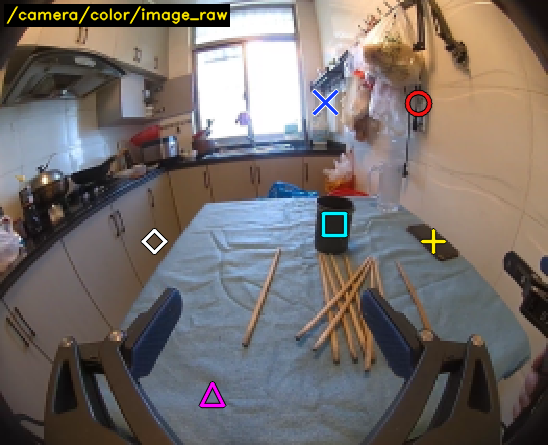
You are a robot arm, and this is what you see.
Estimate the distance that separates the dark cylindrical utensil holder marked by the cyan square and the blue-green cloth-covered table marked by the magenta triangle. 34.2 cm
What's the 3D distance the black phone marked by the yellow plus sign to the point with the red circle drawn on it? 55.6 cm
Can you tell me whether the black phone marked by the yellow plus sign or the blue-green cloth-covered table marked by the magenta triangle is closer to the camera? the blue-green cloth-covered table
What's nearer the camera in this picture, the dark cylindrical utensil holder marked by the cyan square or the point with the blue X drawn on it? the dark cylindrical utensil holder marked by the cyan square
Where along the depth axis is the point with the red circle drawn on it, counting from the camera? 55.3 cm
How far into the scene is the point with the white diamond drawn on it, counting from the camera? 131.7 cm
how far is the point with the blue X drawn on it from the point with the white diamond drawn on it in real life 185.1 cm
